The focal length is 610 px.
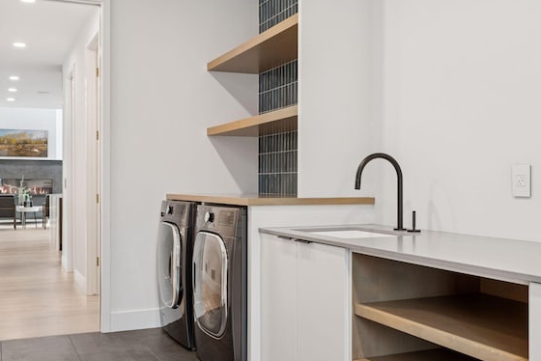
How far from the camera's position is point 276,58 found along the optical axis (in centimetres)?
380

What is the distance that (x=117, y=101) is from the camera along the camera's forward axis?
3.88m

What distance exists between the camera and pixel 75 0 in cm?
378

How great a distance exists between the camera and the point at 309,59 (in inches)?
118

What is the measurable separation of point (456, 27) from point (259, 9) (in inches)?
79.6

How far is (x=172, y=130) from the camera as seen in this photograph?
403cm

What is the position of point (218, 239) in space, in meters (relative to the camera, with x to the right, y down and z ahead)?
(-0.25, 0.29, 2.94)

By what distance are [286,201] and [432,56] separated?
3.03 ft

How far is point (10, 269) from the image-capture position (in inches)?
262

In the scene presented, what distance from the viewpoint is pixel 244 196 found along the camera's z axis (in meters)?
3.34

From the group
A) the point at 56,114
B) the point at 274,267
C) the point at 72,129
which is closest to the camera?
the point at 274,267

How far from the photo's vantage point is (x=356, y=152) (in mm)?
3142

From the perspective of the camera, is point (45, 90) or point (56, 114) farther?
point (56, 114)

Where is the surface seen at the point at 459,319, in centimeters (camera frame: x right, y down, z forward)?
(59, 44, 191)

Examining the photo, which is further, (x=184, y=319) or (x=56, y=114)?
(x=56, y=114)

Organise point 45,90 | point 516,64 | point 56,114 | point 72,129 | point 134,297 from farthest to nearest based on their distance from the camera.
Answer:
point 56,114 > point 45,90 > point 72,129 > point 134,297 > point 516,64

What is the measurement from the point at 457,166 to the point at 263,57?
1620mm

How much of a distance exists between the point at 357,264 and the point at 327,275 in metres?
0.15

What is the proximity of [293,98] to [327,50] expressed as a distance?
78cm

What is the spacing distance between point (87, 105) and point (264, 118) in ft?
8.63

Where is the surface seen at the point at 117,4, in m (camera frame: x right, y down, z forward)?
(-0.98, -1.13, 3.88)

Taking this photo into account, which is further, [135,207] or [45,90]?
[45,90]

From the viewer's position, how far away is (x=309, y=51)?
3009mm
